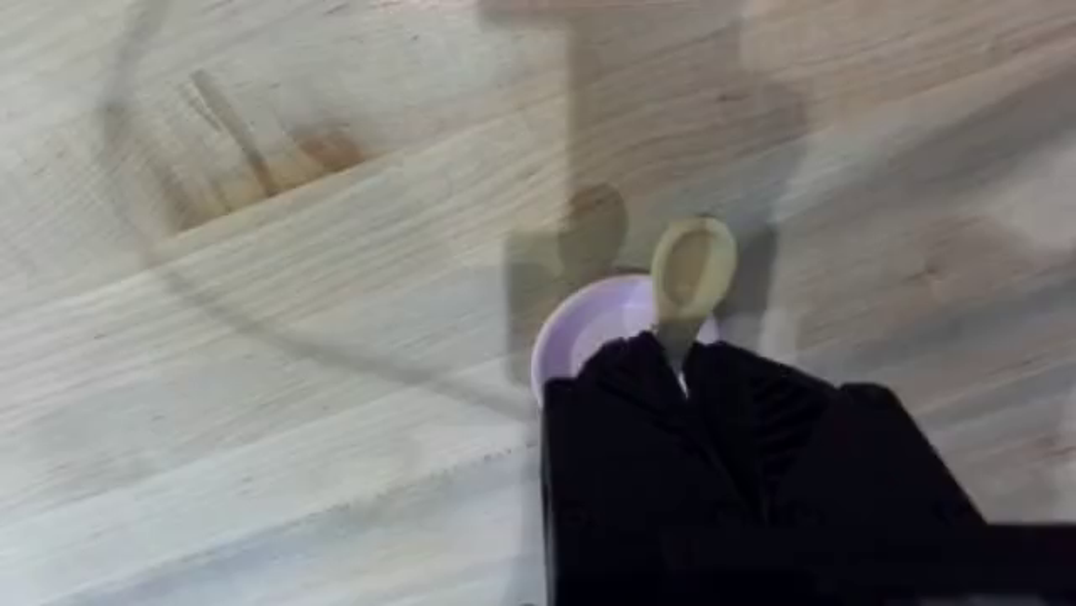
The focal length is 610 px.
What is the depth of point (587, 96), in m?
0.215
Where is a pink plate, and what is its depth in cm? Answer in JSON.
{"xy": [607, 312], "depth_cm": 24.2}
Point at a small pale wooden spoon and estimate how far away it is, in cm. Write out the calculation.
Position in the image: (693, 266)
Opposite edges: (650, 266), (715, 306)
Span in the image = sqrt((715 - 650)^2 + (306 - 266)^2) = 76 px
Real span: about 2.4 cm
Depth = focal length * real span / span in the image = 610 * 2.4 / 76 = 19.3 cm
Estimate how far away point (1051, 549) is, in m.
0.105
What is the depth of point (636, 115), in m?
0.219
